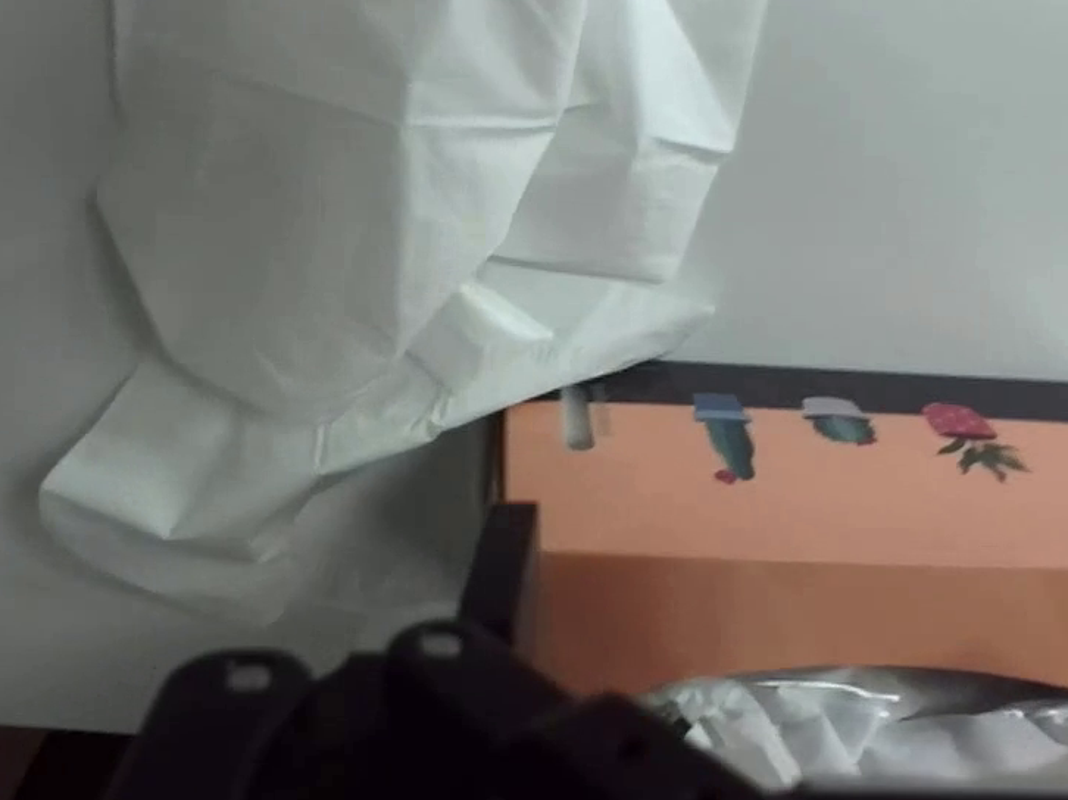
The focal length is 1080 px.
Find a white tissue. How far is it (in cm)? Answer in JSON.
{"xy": [433, 71], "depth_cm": 33.8}
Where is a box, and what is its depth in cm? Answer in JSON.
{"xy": [806, 515], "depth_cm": 32.8}
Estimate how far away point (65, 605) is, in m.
0.436
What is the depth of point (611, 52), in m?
0.344
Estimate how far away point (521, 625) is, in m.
0.135
